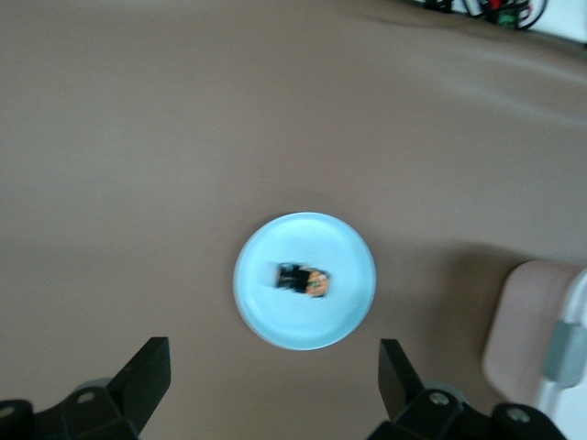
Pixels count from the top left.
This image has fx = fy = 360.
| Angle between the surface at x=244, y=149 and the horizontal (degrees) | 0 |
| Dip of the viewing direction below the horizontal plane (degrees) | 85 |
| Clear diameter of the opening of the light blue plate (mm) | 178 |
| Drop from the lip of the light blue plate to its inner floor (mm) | 13 |
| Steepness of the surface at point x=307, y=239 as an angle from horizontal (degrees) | 3 |
